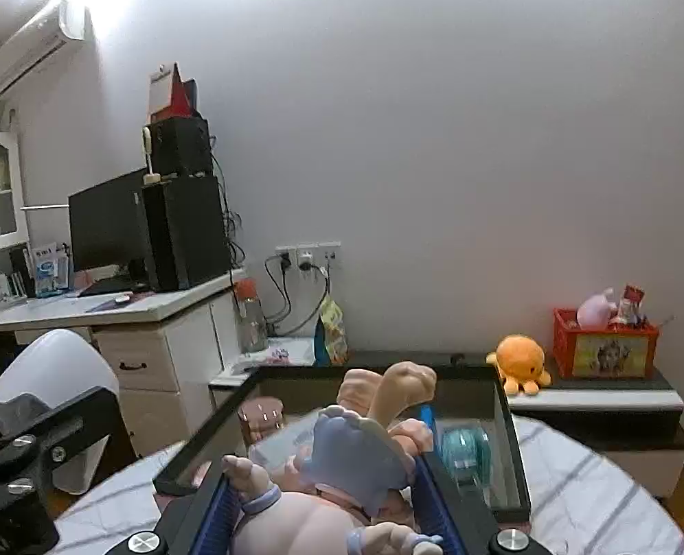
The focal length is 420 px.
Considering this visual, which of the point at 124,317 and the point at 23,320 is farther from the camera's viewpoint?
the point at 23,320

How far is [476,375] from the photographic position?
1.421 ft

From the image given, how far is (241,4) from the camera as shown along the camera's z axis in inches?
54.06

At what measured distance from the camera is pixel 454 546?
0.220 ft

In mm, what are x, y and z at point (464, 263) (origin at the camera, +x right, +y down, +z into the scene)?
(401, -56, 1357)

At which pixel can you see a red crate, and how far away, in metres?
[606,341], 1.061 metres

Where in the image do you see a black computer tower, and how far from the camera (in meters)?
[187,230], 1.306 meters

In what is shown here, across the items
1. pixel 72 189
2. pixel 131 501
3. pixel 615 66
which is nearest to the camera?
pixel 131 501

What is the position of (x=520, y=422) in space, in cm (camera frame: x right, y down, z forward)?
(19.2, 14.6, 40.2)

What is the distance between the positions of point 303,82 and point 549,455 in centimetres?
138.6

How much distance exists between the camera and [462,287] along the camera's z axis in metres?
1.372

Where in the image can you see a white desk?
[141, 315]

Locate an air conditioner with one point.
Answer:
(33, 49)

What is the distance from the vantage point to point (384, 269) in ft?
4.709

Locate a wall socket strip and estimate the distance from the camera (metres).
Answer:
[310,250], 1.490 metres

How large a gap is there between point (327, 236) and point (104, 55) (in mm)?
1430

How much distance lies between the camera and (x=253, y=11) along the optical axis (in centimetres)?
136.7

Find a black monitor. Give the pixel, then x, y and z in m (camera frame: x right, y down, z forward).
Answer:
(105, 230), at (-0.957, -0.228, 1.543)

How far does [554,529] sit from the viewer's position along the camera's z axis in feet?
0.810

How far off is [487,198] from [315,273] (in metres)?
0.640

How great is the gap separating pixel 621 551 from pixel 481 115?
1289 millimetres

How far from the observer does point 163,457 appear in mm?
396

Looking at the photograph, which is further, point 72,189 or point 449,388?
point 72,189
